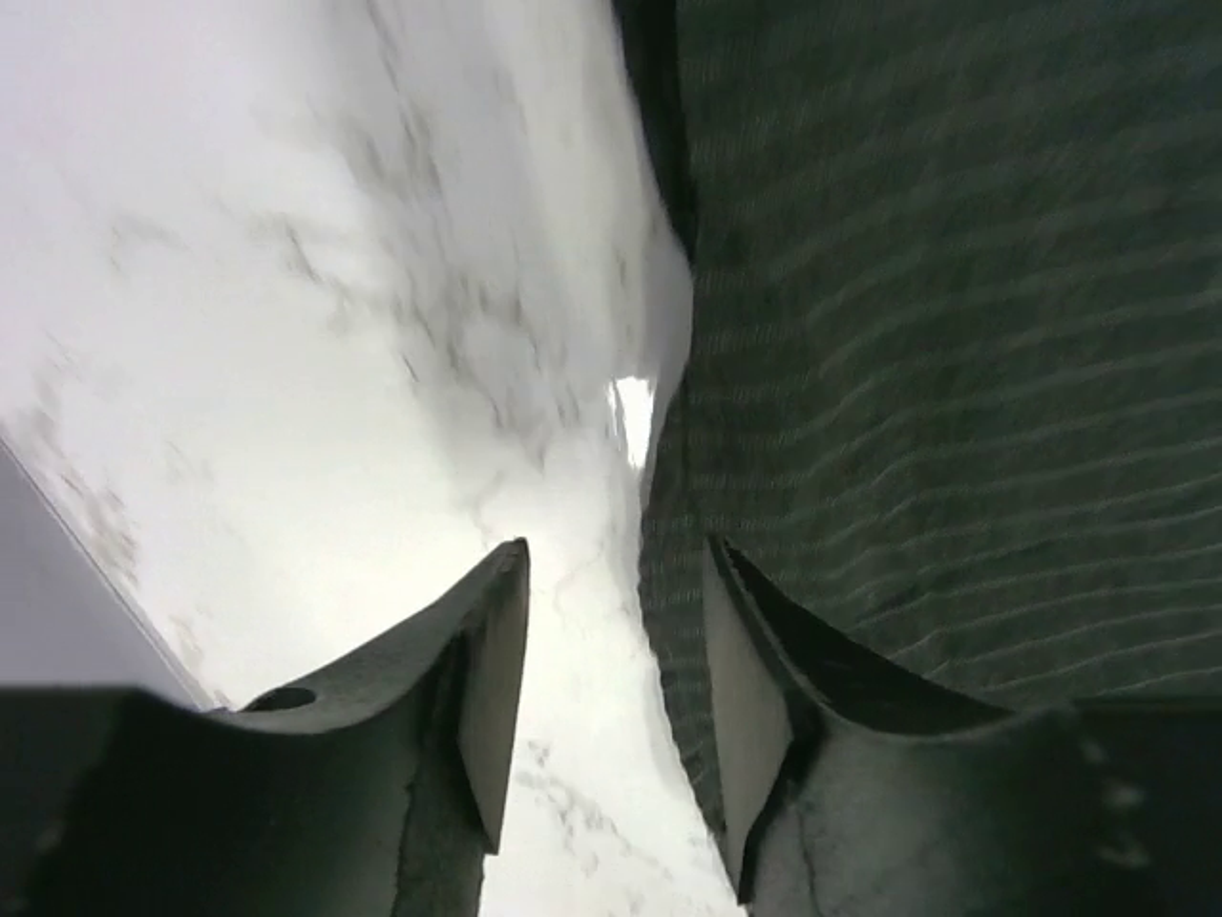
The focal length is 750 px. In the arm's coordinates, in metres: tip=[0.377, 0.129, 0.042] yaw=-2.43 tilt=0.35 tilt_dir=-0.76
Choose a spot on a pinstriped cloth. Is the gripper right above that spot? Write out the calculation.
Pinstriped cloth: at (948, 409)
Going straight down, the gripper lands at: (619, 468)
Error right in the image ~ 0.074 m
Error up in the image ~ 0.017 m
Image right, in the arm's axes = (cos(yaw), sin(yaw)) = (cos(-2.43), sin(-2.43)) = (-0.757, -0.653)
Image up, in the arm's axes = (-sin(yaw), cos(yaw)) = (0.653, -0.757)
Move = error right * image right + error up * image up = 0.074 * (-0.757, -0.653) + 0.017 * (0.653, -0.757) = (-0.045, -0.061) m
New position = tip + move = (0.377, 0.129) + (-0.045, -0.061) = (0.332, 0.068) m
Distance to move = sqrt((-0.045)**2 + (-0.061)**2) = 0.076 m
Lined up (within 0.02 m)? 0.076 >= 0.02, so no
